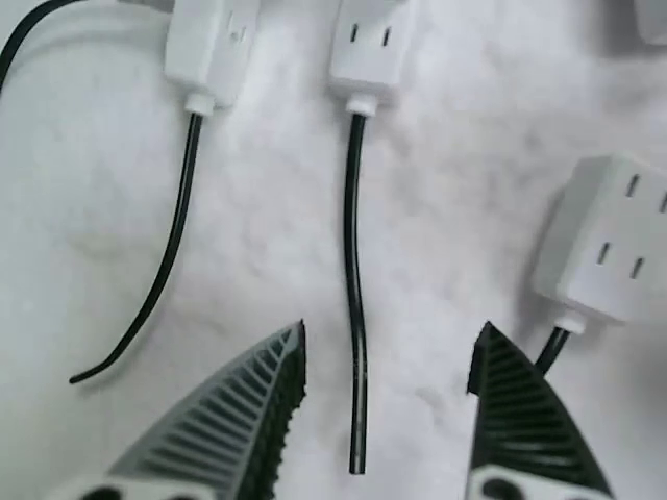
Which one's further back, the spot at column 640, row 350 or the spot at column 251, row 421? -> Comparing how far the spot at column 640, row 350 and the spot at column 251, row 421 are from the camera, the farther is the spot at column 640, row 350.
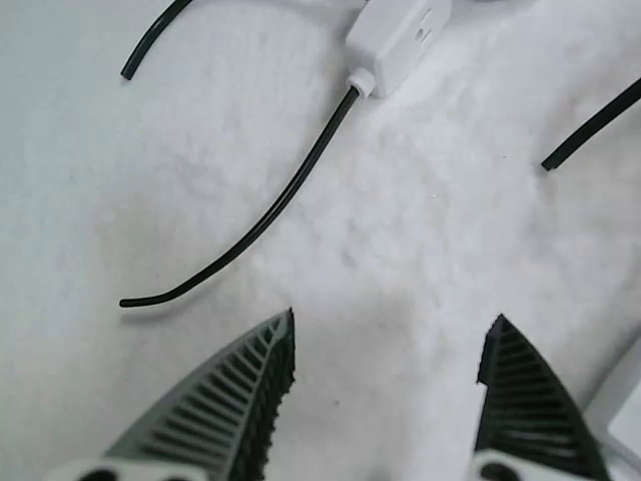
Which one's further back, the spot at column 392, row 52 or the spot at column 246, row 447? -> Comparing how far the spot at column 392, row 52 and the spot at column 246, row 447 are from the camera, the farther is the spot at column 392, row 52.
